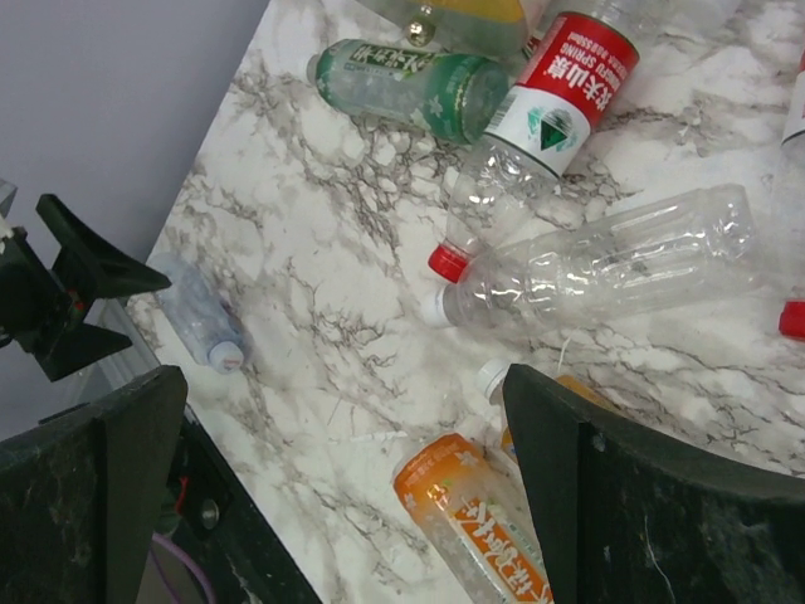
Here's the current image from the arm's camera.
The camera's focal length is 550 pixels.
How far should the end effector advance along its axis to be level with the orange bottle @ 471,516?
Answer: Approximately 35 millimeters.
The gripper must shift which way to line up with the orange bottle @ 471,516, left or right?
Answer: Right, I think.
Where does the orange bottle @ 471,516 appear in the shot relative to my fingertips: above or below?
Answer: In the shot, the orange bottle @ 471,516 is below the fingertips.
